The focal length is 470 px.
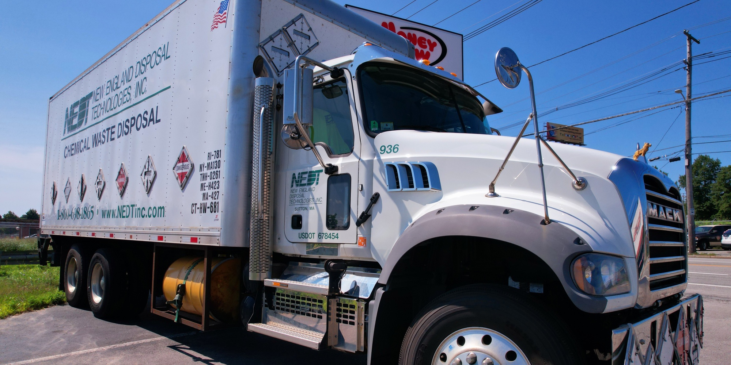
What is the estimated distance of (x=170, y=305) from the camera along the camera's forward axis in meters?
5.71

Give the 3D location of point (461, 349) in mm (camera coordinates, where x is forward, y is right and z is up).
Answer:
(2818, 570, -1000)

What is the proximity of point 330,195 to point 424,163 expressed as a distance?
0.97 m

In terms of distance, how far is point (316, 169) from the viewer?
4.28 metres

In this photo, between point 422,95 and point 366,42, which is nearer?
point 422,95

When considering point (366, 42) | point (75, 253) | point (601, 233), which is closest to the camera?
point (601, 233)

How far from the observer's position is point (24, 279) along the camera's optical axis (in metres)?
12.2

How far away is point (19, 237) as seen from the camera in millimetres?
38688

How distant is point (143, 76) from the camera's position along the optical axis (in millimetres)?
6363

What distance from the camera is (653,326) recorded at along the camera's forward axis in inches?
109

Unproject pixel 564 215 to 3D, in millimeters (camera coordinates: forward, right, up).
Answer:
(2791, 1179, -193)

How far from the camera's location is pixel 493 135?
3535mm

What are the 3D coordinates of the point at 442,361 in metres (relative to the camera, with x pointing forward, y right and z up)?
(2.90, 0.47, -1.10)

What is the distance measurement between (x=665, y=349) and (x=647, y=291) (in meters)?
0.45

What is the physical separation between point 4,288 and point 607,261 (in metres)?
12.4

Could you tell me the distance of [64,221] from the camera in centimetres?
834

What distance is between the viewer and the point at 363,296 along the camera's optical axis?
368 centimetres

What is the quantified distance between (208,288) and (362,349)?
2.07m

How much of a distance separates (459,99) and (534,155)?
1.52m

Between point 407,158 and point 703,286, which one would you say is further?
point 703,286

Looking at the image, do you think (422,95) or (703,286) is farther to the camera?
(703,286)

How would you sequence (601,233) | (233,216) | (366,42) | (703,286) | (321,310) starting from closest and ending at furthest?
(601,233)
(321,310)
(233,216)
(366,42)
(703,286)

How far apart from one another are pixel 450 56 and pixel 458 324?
1354cm
